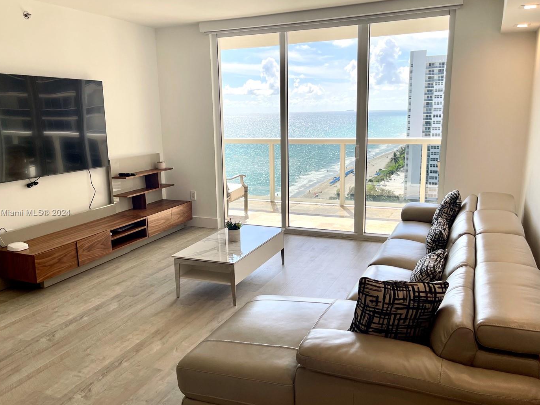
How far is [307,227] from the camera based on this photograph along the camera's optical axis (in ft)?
19.0

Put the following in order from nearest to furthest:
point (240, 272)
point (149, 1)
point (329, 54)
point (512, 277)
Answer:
1. point (512, 277)
2. point (240, 272)
3. point (149, 1)
4. point (329, 54)

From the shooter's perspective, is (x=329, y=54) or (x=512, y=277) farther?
(x=329, y=54)

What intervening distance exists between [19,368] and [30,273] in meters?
1.20

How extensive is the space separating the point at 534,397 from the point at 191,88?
524 cm

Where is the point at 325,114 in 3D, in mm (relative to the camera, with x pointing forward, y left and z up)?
(5414, -644, 1034)

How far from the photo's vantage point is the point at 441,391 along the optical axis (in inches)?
63.2

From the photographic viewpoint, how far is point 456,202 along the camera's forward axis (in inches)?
142

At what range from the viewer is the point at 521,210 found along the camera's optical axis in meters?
4.44

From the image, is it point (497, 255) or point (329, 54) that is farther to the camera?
point (329, 54)

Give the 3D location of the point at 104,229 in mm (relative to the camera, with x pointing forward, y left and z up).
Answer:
(4539, 1653, -270)

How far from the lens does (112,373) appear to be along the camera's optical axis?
2.69 meters

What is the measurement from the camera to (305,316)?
2.41 meters

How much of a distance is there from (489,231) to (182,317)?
220 centimetres

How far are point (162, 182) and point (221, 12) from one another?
2345 mm

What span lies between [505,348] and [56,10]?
4731 millimetres

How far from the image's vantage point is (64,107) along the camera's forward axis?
175 inches

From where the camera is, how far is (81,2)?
4.43 meters

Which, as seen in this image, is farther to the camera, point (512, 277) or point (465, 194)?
point (465, 194)

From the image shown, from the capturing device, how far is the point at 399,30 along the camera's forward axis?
495 cm

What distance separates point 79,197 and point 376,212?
10.9 feet

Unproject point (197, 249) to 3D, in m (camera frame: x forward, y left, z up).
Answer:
(3.91, 0.62, -0.40)

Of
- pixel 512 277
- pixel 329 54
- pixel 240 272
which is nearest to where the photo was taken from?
pixel 512 277
